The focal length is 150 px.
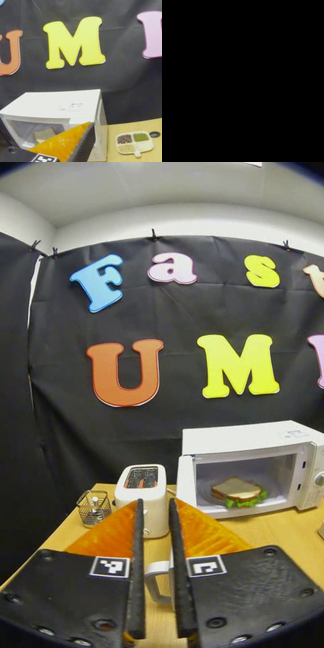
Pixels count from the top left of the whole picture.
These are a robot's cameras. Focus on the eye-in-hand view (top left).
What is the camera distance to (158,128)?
65.0 cm

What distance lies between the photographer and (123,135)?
0.67 m

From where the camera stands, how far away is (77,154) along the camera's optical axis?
0.10 m

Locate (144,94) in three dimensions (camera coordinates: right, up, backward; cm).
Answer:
(36.7, -9.5, -82.0)

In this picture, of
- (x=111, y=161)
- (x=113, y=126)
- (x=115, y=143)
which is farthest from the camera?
(x=113, y=126)

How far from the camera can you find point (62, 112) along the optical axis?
51.6 centimetres

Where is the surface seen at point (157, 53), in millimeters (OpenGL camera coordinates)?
(422, 174, -734)

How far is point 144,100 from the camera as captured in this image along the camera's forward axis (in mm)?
830

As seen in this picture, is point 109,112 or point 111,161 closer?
point 111,161

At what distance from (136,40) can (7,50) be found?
0.82m

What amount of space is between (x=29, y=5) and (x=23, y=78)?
519 millimetres

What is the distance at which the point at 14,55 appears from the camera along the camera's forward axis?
0.90m

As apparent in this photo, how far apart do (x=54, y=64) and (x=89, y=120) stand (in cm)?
53.6

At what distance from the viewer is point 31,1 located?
794mm

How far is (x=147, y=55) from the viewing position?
29.61 inches

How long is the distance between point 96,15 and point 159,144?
82.6 centimetres

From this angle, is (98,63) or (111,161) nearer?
(111,161)
